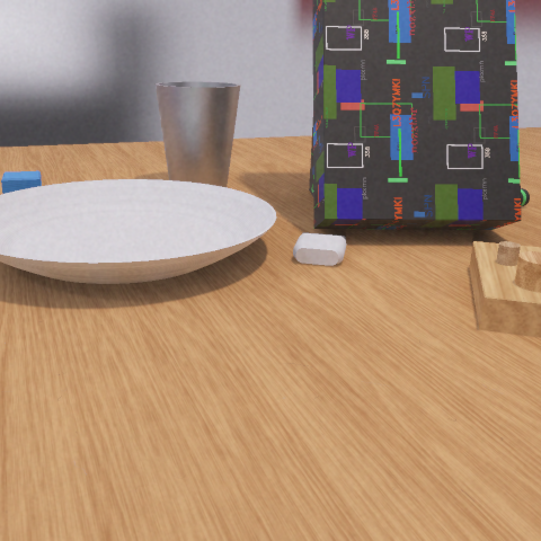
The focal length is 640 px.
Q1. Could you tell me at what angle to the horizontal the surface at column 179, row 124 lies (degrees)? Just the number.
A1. 83

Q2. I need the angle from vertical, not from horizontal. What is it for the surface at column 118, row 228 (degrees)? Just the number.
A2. 90

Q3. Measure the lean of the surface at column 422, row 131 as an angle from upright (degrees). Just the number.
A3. 24

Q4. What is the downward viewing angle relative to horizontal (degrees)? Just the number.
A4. 20

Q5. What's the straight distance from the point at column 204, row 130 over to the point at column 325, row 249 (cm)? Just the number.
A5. 20

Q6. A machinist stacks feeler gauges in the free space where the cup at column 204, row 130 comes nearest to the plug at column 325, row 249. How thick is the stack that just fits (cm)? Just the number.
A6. 16

